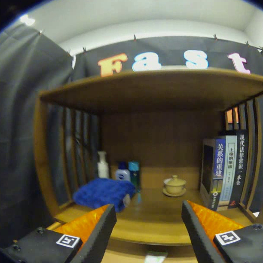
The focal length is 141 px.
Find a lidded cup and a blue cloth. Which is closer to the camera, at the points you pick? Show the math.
Lidded cup: at (175, 185), depth ≈ 50.0 cm
Blue cloth: at (103, 193), depth ≈ 42.3 cm
Depths: 42.3 < 50.0
Closer to the camera: blue cloth
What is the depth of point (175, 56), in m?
0.866
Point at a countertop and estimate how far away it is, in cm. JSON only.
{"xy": [154, 222], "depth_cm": 33.9}
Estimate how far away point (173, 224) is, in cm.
32.5
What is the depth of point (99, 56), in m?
0.987
